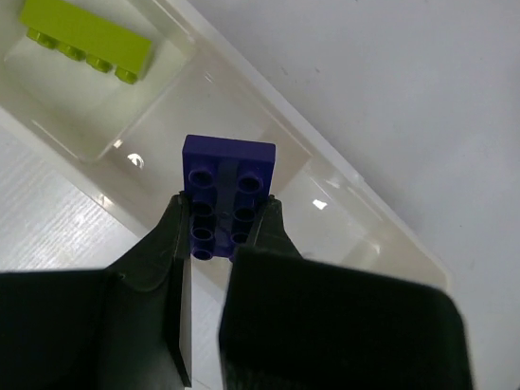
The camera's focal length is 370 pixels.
Prompt: When pixel columns are numbered from the right, which object has the smaller column index, the yellow-green lego located at [59, 25] or the purple-blue lego located at [227, 172]?
a) the yellow-green lego
b) the purple-blue lego
Response: b

Prompt: Suppose the purple-blue lego located at [227, 172] is pushed on its right side, camera view. Does it slide toward the yellow-green lego located at [59, 25]?
a) no
b) yes
Response: b

